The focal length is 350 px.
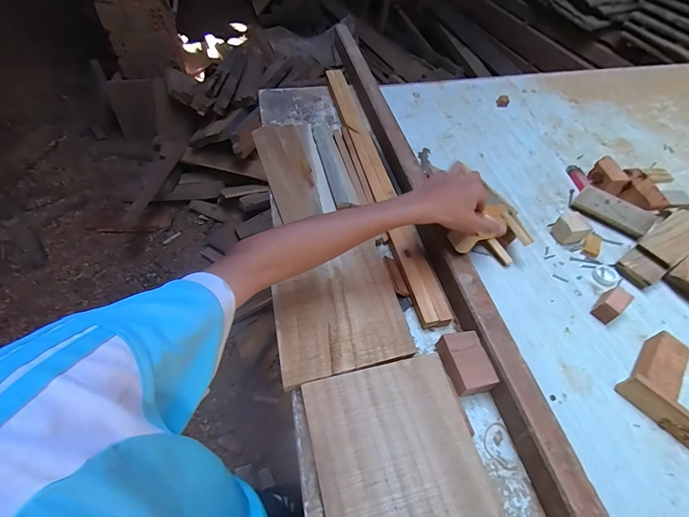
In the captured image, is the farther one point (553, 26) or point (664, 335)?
point (553, 26)

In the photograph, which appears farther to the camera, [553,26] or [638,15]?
[553,26]

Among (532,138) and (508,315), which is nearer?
(508,315)

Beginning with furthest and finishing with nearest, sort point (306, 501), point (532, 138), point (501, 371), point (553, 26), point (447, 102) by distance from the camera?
point (553, 26)
point (447, 102)
point (532, 138)
point (501, 371)
point (306, 501)

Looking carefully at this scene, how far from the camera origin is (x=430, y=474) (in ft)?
1.137

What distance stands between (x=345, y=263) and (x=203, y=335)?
0.872ft

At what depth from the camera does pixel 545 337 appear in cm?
46.4

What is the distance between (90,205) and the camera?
5.075 feet

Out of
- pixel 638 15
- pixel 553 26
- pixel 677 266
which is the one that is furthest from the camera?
pixel 553 26

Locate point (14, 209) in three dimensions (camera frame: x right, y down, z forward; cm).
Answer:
(-141.1, -20.9, 148.6)

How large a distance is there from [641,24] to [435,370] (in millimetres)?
1950

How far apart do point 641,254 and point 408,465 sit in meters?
0.472

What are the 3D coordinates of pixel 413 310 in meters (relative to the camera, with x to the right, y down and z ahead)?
(0.094, 0.072, 0.478)

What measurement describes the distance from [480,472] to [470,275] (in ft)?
0.736

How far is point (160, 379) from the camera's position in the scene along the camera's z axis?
24.8 centimetres

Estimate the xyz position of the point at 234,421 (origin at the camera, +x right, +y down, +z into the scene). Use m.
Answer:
(-0.338, 0.501, 1.070)

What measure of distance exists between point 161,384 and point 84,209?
1.671 m

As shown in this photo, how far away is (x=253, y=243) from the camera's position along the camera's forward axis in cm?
34.9

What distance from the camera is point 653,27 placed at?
1438mm

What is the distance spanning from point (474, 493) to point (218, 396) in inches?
37.47

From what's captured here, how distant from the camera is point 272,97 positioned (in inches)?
31.14

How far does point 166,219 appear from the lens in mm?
1513

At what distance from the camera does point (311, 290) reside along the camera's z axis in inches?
18.34
